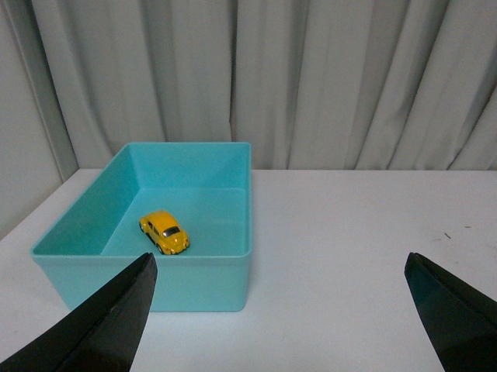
After going 20 in forward, am I still short of the toy @ <159, 225>? (yes/no)
Answer: No
How far do I shift left or right to line up with the toy @ <159, 225>? Round it.
Answer: 5 in left.
